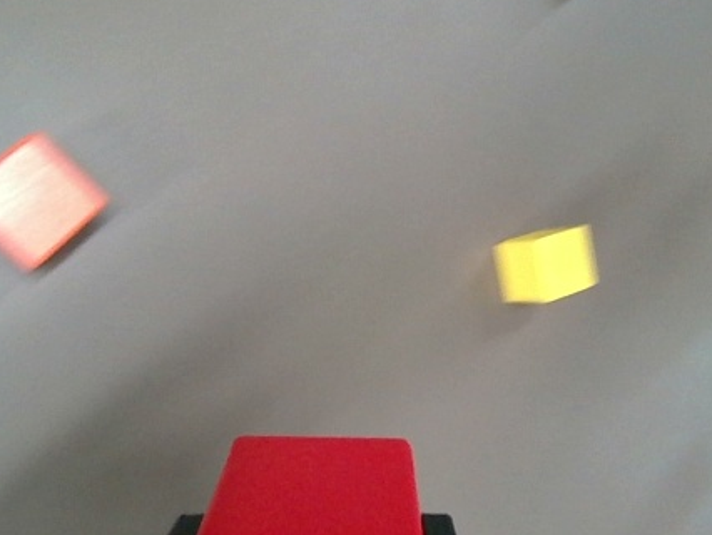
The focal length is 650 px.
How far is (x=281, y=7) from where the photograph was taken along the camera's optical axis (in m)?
0.43

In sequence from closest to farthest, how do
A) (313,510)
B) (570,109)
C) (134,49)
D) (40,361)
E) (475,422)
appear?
(313,510) → (40,361) → (134,49) → (475,422) → (570,109)

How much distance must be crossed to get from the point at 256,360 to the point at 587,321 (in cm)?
29.8

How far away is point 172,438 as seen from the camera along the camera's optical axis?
0.40 metres

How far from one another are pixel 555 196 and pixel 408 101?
15.7cm

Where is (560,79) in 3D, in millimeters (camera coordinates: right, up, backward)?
(170, 155, -545)

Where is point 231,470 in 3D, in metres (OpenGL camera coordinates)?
(-0.031, -0.050, -0.157)

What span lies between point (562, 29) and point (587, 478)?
1.267 ft

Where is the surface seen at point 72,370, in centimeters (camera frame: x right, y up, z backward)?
(-16.5, -6.0, -37.3)

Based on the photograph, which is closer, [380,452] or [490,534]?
[380,452]

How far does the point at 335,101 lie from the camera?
45.2 cm

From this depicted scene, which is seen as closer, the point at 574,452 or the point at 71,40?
the point at 71,40

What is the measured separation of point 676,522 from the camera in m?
0.62

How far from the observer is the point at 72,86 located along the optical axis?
1.233ft

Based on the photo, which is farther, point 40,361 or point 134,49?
point 134,49

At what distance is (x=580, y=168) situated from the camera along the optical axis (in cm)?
55.6

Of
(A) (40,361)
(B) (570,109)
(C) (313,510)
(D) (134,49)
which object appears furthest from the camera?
(B) (570,109)

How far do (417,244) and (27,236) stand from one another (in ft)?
0.86

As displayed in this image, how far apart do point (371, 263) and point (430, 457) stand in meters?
0.16

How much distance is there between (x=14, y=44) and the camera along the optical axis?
361 millimetres

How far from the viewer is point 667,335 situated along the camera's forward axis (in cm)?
60.8

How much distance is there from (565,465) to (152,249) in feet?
1.27

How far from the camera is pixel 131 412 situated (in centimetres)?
38.7
